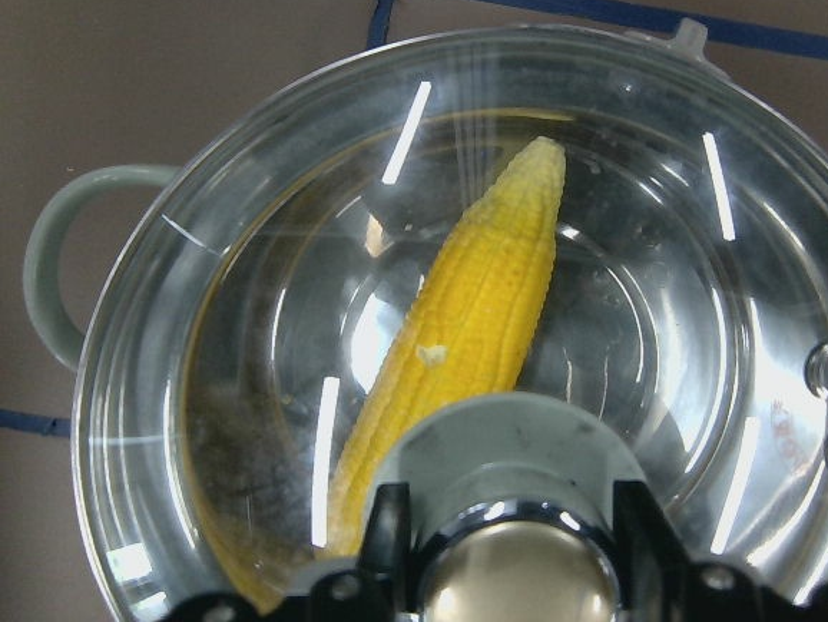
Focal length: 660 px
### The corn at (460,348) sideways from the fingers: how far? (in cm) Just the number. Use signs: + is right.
-1.3

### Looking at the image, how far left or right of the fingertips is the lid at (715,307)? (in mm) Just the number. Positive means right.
85

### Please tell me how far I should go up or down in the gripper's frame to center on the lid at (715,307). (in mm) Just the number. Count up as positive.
39

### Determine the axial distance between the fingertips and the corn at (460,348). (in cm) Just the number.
7.0

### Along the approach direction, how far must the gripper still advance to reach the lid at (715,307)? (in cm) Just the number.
9.7

